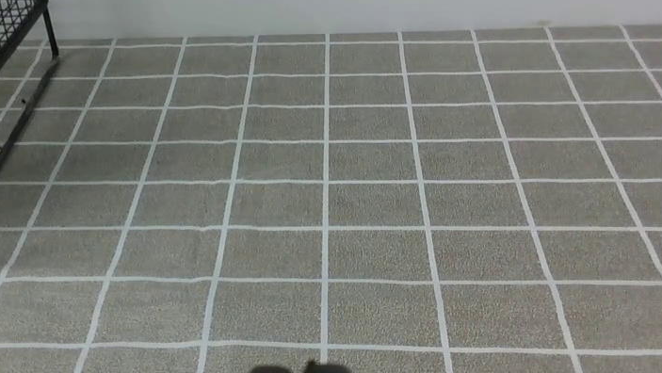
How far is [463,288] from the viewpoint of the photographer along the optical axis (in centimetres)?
38.0

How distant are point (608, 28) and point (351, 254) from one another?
29.0 centimetres

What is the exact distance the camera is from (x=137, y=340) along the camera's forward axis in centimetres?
34.9

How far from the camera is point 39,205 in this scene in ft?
1.376

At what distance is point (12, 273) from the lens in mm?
377

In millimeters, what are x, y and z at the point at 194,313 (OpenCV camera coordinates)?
(-59, 55, 363)

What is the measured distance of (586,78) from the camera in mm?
533

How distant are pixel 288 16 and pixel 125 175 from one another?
190 mm

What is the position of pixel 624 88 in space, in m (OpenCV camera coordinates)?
(0.172, -0.058, 0.523)

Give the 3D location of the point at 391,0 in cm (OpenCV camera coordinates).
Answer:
(3.9, -12.3, 57.4)

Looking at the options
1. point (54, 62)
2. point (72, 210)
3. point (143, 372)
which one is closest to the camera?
point (143, 372)

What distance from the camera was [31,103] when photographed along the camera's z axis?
0.503 metres

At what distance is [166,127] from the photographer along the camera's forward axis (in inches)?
18.89

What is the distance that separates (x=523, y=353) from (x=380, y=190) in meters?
0.120

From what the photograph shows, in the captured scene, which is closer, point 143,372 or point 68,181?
point 143,372

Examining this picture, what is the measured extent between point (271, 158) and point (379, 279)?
0.353 ft

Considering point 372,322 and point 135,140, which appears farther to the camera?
point 135,140

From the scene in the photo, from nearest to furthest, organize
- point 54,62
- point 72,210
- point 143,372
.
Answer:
1. point 143,372
2. point 72,210
3. point 54,62

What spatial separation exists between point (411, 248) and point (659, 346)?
4.33 inches

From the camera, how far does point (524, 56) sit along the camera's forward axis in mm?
554

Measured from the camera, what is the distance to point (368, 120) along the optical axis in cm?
49.1

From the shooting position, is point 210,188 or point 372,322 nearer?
point 372,322

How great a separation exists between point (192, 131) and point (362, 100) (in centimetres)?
10.3
